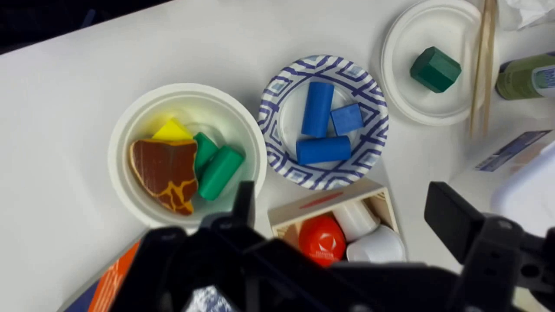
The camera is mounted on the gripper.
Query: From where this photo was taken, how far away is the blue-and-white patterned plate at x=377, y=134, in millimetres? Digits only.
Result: 382
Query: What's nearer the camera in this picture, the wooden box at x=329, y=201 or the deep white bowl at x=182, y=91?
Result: deep white bowl
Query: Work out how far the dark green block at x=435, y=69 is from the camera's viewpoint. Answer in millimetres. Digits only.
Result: 368
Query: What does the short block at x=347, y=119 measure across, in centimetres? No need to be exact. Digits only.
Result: 4
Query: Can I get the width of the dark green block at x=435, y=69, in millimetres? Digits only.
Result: 53
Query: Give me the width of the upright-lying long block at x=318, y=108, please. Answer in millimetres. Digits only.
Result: 30
